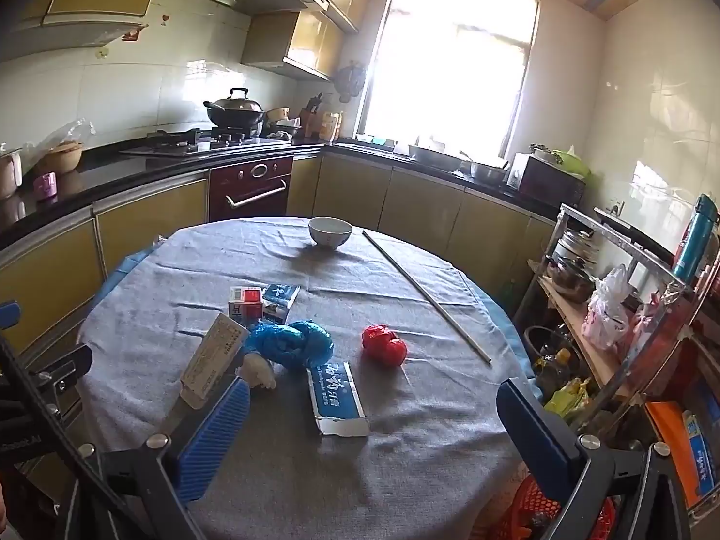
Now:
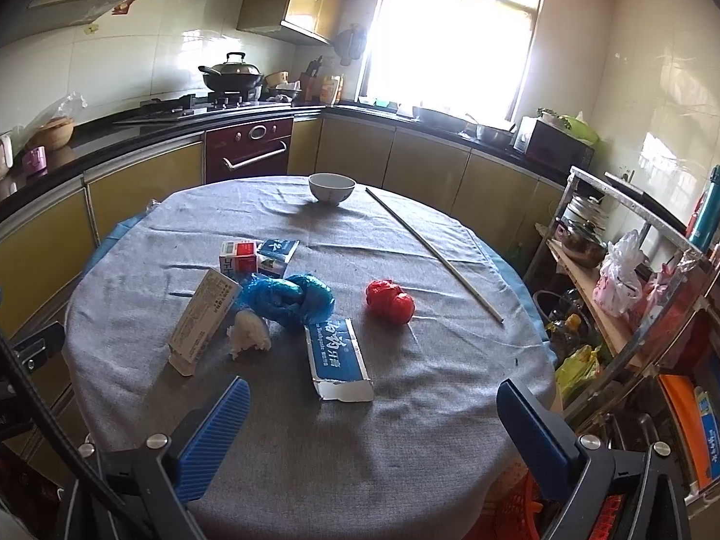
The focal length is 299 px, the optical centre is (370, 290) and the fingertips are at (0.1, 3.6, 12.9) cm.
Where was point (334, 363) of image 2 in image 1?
[333, 403]
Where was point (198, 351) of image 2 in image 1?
[210, 388]
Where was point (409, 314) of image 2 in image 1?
[402, 357]
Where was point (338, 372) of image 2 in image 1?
[337, 410]
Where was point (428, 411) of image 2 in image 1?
[419, 445]
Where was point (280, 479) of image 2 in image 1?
[286, 503]
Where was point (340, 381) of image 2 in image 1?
[339, 418]
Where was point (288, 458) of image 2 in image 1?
[294, 486]
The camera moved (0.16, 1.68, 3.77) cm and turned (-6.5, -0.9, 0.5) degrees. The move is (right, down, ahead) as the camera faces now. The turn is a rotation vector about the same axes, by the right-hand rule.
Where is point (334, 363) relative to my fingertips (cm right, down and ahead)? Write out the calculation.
Same point in image 1: (333, 403)
Lens distortion: small
Corrected for the turn = (333, 403) rotated by (6.5, 0.9, -0.5) degrees = (340, 366)
Shift in x = 340 - 334 = 6 px, too small to triangulate
Depth by eye ≈ 29.3 cm
Right of the camera ≈ -3.7 cm
Down from the camera ≈ 7.4 cm
From the fingertips = (right, down, depth) - fingertips = (-3.7, 7.4, 29.3) - (0.1, 3.6, 12.9) = (-3.8, 3.8, 16.4) cm
Between the fingers? no
